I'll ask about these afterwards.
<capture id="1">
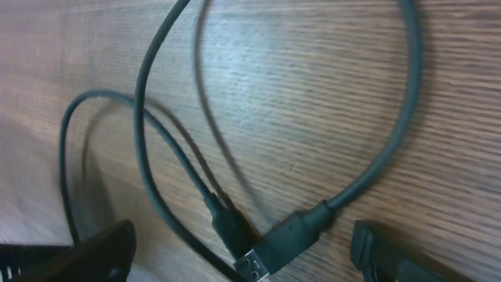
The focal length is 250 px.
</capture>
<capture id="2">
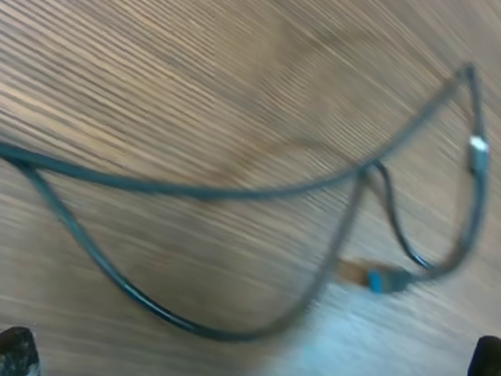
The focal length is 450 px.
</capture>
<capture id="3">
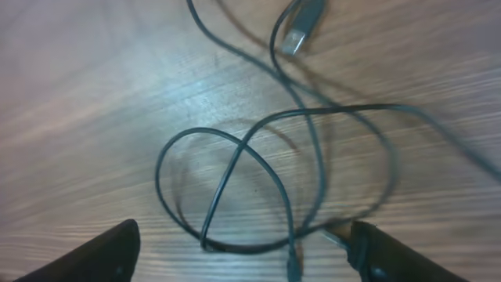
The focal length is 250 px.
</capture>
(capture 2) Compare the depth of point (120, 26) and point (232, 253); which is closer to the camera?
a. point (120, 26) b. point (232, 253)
a
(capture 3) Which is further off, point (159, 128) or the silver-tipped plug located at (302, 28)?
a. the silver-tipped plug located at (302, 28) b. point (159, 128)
b
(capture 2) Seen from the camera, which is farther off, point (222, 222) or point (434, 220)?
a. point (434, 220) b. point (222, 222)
a
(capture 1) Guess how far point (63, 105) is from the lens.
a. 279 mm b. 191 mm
b
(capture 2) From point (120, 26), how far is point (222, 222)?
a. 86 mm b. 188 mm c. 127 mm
a
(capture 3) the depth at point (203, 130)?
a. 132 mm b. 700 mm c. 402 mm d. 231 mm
d
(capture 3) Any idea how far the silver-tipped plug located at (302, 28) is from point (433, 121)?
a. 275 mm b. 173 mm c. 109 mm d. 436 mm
c
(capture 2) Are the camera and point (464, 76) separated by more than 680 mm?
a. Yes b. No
b
